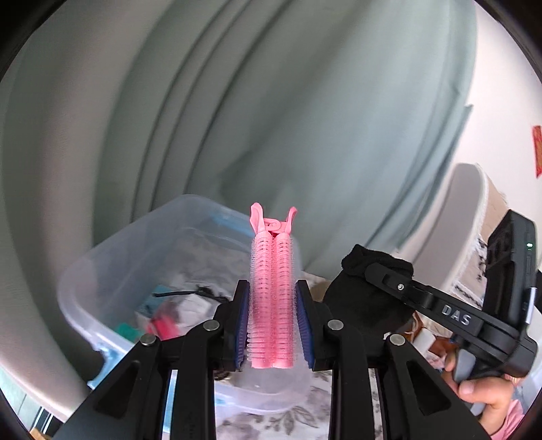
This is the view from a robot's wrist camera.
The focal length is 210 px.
> Guess how far the surface at (346, 317) is from the lens. [cm] A rough figure will do. Leave out the unit.
18
> I'm wondering how far the surface at (130, 214) is from the surface at (203, 108). [cm] A rough figure will do. Leave out the unit.
21
> What's the depth to the surface at (322, 293)? [cm] A rough figure will do. Leave out the unit.
42
> Q: distance between the surface at (322, 293) and the surface at (346, 317)? [cm] A rough figure will do. Leave out the unit.
24
